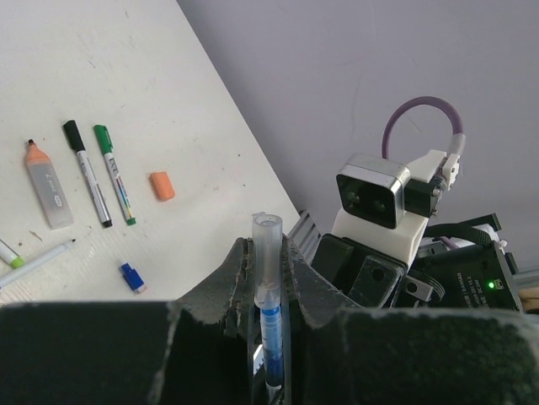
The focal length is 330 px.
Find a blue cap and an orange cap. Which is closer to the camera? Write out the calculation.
Blue cap: pixel (130, 274), depth ≈ 39.7 cm
Orange cap: pixel (160, 179), depth ≈ 47.4 cm
Compare the depths: 39.7 < 47.4
Answer: blue cap
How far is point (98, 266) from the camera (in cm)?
38.2
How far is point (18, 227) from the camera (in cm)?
33.3
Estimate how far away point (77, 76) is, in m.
0.442
